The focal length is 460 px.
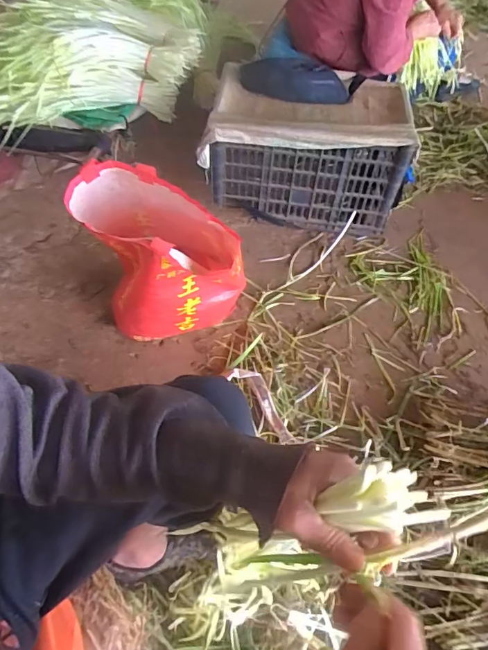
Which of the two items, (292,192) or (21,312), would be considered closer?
(21,312)

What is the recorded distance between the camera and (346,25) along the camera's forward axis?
1.311 m

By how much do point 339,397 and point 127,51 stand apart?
42.51 inches

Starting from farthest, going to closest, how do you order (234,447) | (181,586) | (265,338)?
(265,338), (181,586), (234,447)

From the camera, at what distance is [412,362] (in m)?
1.061

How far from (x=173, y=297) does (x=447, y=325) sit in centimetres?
69.6

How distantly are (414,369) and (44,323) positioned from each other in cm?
86.6

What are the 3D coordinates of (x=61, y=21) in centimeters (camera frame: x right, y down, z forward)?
(-51.0, -84.9, 127.5)

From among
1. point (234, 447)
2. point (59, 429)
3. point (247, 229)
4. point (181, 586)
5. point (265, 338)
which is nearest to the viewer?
point (234, 447)

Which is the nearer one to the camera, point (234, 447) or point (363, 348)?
point (234, 447)

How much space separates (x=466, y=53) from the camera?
2202 mm

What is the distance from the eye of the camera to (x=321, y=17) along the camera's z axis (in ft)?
4.389

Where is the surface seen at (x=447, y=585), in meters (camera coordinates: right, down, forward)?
(0.343, 0.440, 0.769)

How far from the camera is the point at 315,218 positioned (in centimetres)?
130.1

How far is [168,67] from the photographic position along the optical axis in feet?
4.154

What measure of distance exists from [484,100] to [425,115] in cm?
40.1

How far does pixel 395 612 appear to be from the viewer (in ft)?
0.895

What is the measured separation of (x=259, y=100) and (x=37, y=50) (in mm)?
592

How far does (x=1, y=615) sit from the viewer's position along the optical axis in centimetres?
45.6

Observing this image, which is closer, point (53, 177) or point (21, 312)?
point (21, 312)

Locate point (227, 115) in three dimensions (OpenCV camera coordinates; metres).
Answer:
(-0.041, -0.510, 1.109)

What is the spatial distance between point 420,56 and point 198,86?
0.747m

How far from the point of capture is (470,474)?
0.844m
